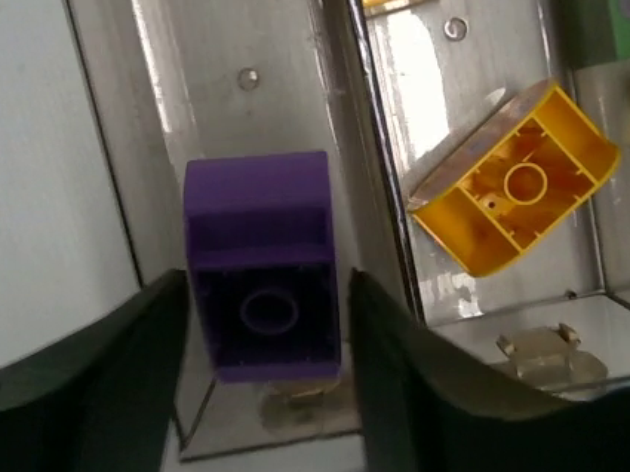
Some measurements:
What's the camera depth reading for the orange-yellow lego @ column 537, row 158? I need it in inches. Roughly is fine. 7
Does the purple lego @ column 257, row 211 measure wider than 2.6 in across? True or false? False
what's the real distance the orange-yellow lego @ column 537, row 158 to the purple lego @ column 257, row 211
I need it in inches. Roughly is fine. 4
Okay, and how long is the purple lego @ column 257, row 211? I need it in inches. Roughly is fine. 2
